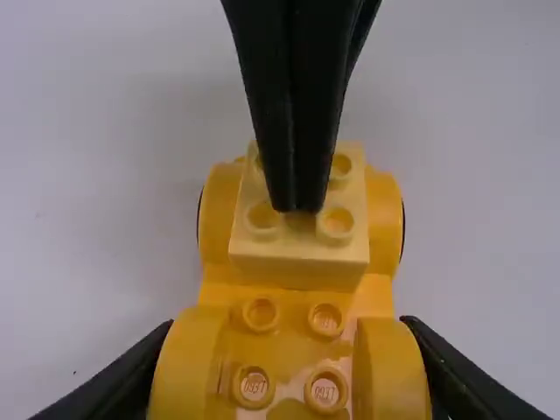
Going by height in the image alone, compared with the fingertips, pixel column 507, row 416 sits lower.
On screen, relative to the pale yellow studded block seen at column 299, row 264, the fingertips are lower.
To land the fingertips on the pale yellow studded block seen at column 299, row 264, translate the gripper 0.2 centimeters to the right, 2.8 centimeters up and 0.5 centimeters back.
